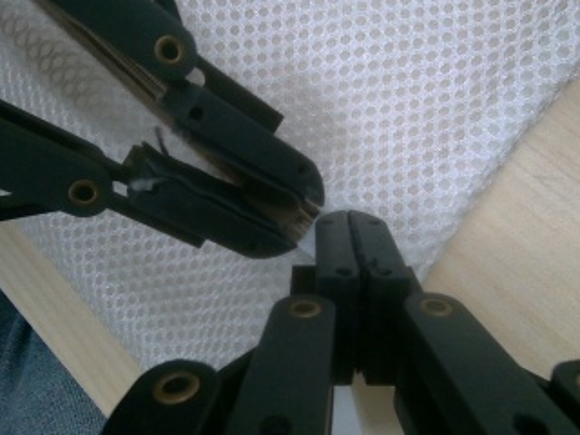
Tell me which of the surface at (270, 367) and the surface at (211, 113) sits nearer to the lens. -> The surface at (270, 367).
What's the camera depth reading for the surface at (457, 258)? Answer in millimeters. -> Approx. 106 mm.
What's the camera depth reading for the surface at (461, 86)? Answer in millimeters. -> Approx. 103 mm.
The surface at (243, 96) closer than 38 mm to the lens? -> No.
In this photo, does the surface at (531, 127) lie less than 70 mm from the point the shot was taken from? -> No.
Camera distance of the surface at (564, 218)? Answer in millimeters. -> Approx. 99 mm.
